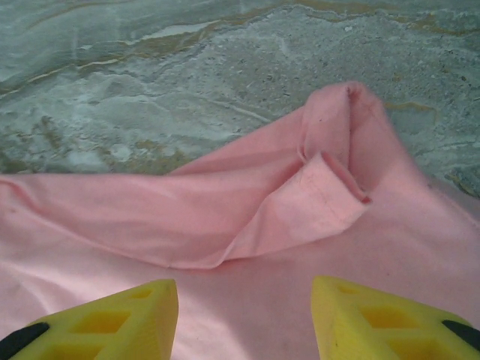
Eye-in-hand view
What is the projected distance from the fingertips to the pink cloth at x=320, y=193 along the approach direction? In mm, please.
approx. 63 millimeters
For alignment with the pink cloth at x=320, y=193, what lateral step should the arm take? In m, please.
right: 0.040 meters
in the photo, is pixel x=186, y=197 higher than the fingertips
yes
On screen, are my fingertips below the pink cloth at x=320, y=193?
yes
